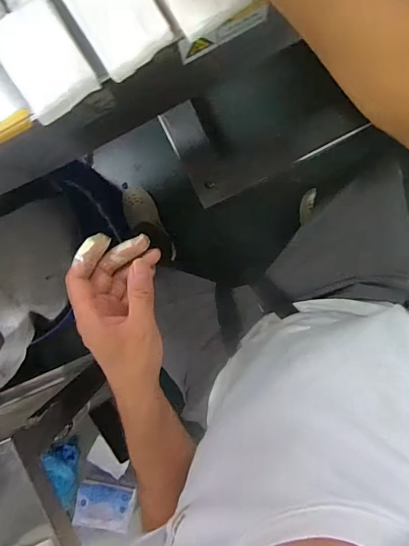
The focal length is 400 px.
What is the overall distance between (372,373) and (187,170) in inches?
39.08

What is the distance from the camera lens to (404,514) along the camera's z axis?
191 mm

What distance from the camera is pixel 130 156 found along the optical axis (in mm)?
1442

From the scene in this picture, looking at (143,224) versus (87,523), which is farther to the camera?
(143,224)

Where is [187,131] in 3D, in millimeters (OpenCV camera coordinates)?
(-50, -407, 1138)

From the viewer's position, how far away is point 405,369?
0.25 metres

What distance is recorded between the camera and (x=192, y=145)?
1.15 metres

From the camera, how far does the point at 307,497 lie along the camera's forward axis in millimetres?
228

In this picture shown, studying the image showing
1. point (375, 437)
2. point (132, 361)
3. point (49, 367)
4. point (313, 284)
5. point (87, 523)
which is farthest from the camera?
point (49, 367)

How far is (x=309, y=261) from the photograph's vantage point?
0.69 metres

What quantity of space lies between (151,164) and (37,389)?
834mm

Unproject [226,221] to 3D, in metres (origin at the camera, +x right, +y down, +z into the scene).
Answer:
(0.068, -0.159, 1.211)

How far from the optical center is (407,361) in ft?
0.83

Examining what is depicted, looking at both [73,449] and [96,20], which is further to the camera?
[73,449]

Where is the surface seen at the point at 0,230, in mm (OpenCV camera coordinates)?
(-421, -87, 816)

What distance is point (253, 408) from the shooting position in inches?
13.96

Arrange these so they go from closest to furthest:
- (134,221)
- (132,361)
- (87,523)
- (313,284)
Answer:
(132,361) < (313,284) < (87,523) < (134,221)

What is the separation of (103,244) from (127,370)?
0.413 ft

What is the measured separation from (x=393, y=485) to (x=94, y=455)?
3.132 feet

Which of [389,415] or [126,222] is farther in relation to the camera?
[126,222]

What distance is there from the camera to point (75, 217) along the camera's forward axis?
38.07 inches

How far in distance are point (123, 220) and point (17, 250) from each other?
17.25 inches

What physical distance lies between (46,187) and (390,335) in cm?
78.2
